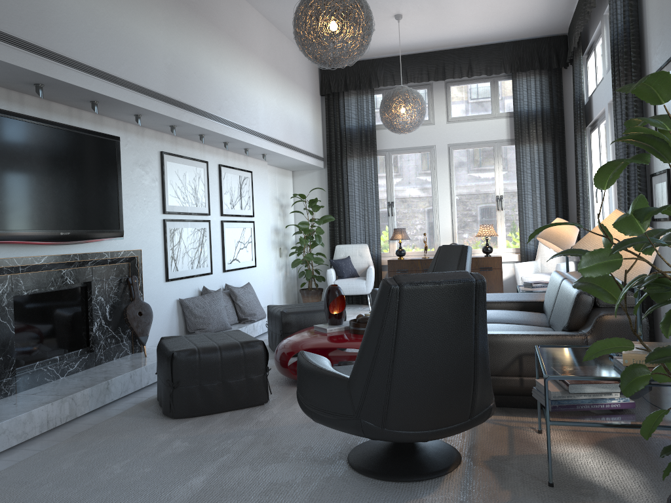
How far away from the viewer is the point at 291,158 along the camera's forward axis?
6853 millimetres

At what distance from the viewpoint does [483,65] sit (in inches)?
289

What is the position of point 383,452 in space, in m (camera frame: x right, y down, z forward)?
(0.20, 0.93, 2.40)

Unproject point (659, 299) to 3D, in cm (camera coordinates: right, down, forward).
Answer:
(88, 19, 158)

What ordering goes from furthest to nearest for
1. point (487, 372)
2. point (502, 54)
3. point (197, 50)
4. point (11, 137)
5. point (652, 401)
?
1. point (502, 54)
2. point (197, 50)
3. point (11, 137)
4. point (652, 401)
5. point (487, 372)

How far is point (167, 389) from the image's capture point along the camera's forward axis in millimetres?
3180

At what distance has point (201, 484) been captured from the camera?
2.30 meters

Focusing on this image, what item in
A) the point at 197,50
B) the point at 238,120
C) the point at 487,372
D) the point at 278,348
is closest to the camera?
the point at 487,372

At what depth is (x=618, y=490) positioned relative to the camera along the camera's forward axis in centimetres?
209

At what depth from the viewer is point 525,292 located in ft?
15.9

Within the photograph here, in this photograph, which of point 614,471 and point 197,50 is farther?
point 197,50

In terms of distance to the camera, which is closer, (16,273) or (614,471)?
(614,471)

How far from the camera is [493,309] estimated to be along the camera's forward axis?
14.4 ft

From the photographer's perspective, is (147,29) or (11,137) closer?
(11,137)

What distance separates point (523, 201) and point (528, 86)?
1.43 meters

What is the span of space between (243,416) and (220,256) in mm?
2807

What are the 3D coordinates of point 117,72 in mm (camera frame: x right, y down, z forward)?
(-1389, -994, 3703)

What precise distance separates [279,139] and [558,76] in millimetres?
3574

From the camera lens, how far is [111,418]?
10.6ft

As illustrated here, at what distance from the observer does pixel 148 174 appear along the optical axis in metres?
4.66

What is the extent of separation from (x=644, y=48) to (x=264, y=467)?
3.74 meters

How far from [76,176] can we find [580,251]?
3.09m

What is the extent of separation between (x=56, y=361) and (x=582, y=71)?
5.84 m
